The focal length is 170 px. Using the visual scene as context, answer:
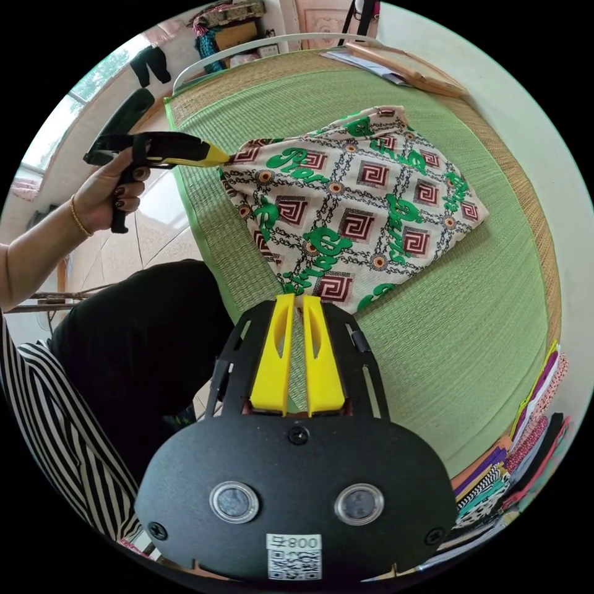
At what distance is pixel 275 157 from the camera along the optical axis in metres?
0.222

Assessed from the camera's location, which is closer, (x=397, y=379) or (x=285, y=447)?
(x=285, y=447)

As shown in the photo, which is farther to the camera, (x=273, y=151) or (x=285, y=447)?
(x=273, y=151)

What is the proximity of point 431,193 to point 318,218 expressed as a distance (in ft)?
0.733

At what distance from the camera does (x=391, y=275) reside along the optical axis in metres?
0.237

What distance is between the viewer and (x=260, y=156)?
0.715ft

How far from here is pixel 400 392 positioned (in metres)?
0.245

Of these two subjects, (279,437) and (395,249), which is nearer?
(279,437)

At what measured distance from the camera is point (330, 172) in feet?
0.743

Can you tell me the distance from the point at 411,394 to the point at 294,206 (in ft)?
1.196

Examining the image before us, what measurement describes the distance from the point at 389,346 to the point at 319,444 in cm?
25.1

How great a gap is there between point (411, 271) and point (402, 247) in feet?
0.132

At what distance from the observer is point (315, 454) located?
39 mm

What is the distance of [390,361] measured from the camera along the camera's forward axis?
0.246 meters

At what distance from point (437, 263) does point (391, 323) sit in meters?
0.139

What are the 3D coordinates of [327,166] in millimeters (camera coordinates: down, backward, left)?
(-219, -227, -55)

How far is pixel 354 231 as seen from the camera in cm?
23.7

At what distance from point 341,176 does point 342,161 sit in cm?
3.4

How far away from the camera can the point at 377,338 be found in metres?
0.247

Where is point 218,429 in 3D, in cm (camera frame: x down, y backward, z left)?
(4.1, -4.4, 2.4)

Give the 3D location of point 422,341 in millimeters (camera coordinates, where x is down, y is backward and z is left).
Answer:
(64, -241, -219)
